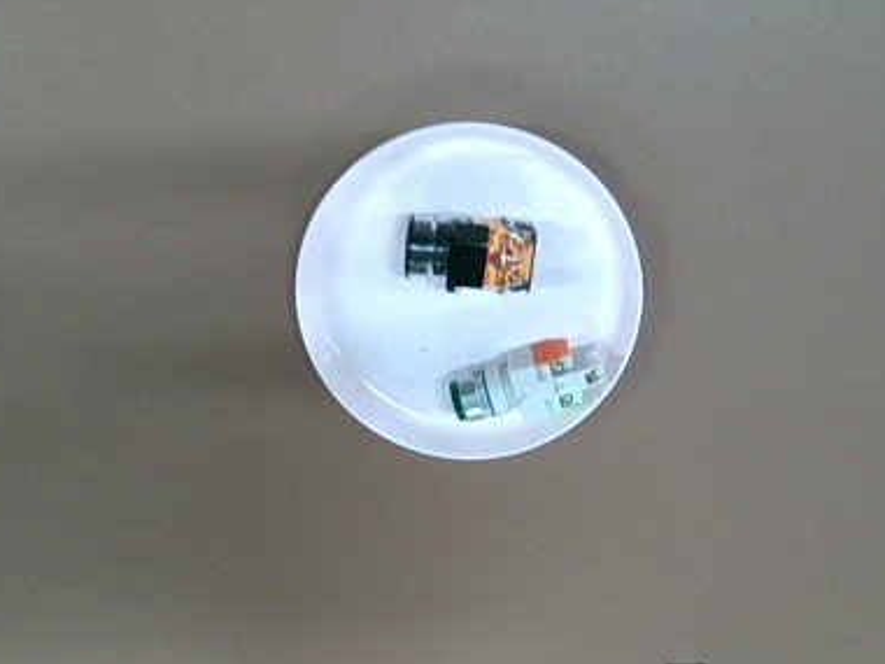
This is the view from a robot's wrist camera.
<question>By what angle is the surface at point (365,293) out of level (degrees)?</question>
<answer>3</answer>
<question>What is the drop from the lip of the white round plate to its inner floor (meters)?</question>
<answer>0.014</answer>
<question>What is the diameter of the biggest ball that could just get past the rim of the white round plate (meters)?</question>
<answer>0.174</answer>
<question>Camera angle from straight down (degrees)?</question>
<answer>17</answer>
